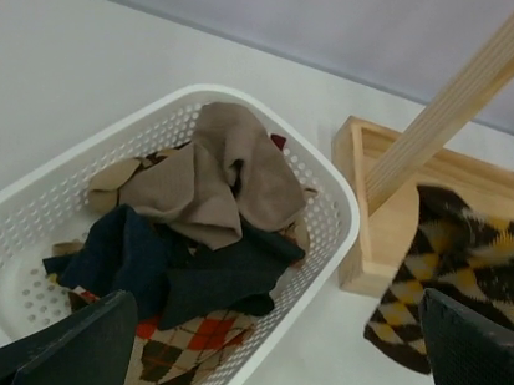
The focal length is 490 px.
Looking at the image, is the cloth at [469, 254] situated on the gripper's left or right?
Right.
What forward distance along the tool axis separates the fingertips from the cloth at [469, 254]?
~103 millimetres.
